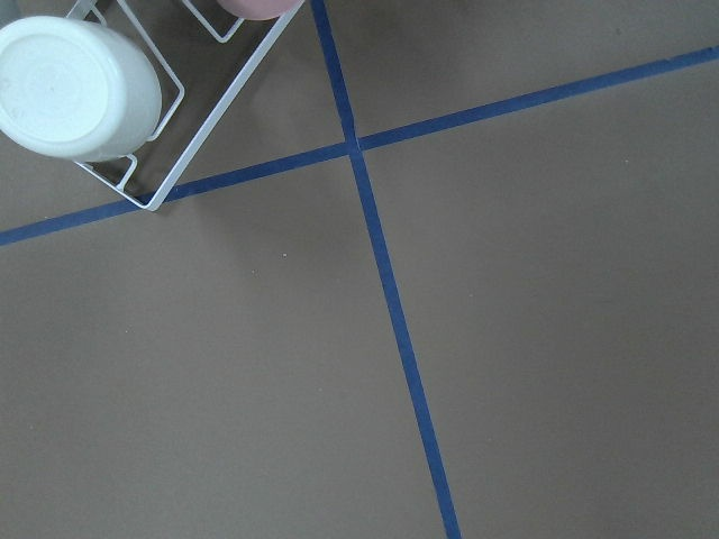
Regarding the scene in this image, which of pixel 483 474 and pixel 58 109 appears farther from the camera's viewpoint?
pixel 483 474

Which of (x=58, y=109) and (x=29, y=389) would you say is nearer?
(x=58, y=109)

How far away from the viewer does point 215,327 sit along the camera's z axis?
0.374 metres

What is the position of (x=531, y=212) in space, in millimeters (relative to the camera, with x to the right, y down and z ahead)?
(123, -43, 373)

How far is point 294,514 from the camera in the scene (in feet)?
1.213

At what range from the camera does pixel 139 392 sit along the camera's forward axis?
0.374 meters

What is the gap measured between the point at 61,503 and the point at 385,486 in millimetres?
233

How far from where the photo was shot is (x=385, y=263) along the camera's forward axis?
0.374m

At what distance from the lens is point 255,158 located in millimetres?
377

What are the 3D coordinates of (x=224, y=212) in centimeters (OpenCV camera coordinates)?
(-9.8, -4.3, 37.6)

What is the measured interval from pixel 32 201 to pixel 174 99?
0.128m

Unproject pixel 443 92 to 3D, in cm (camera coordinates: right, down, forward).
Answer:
(6.0, -13.0, 37.6)

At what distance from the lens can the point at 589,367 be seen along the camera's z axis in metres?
0.369

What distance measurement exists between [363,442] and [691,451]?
232 millimetres

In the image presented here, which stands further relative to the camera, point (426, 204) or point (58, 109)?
point (426, 204)

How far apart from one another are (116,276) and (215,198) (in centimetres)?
9.1

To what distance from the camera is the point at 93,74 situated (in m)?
0.219

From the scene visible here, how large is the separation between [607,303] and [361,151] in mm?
206

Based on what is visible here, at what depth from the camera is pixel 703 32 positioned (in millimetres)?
374

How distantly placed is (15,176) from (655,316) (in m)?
0.472

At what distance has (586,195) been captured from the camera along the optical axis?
372 mm
